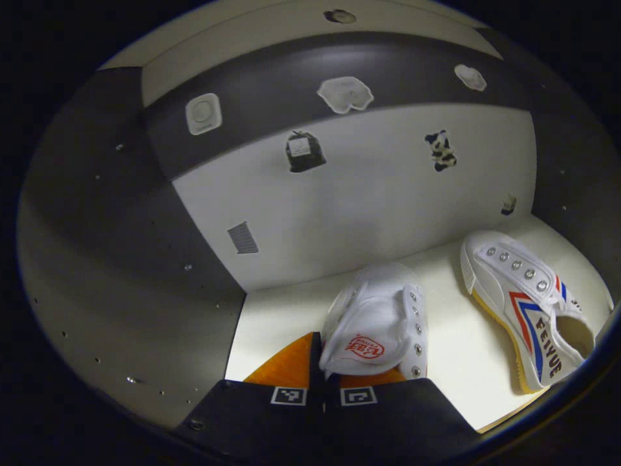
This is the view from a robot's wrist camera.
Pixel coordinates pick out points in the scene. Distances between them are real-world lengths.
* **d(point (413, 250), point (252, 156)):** 20.9 cm.
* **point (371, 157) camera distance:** 16.4 cm.
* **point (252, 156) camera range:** 16.8 cm.
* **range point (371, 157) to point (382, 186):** 3.3 cm.
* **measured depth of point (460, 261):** 19.7 cm.
